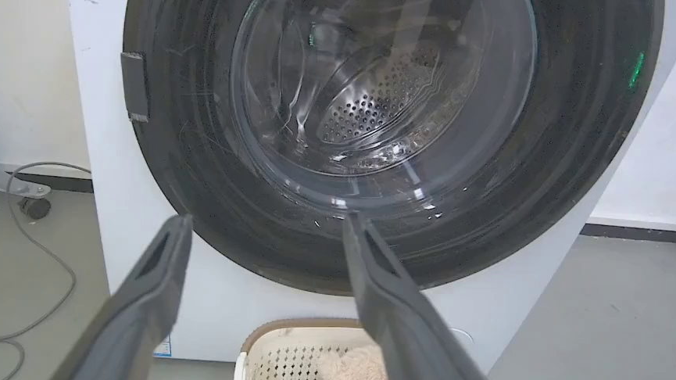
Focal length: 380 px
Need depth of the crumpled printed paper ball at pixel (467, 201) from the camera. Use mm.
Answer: The camera can't see the crumpled printed paper ball from here.
Checking: how far is the spot at (19, 198) from my camera right now (mm)?
Answer: about 888 mm
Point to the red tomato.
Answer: I don't see a red tomato.
Find the door. Give the pixel, then the depth in mm.
Answer: (184, 102), 358 mm
Using depth, how far is the spot at (194, 158) from the spot at (628, 63) (mm)?
Answer: about 421 mm
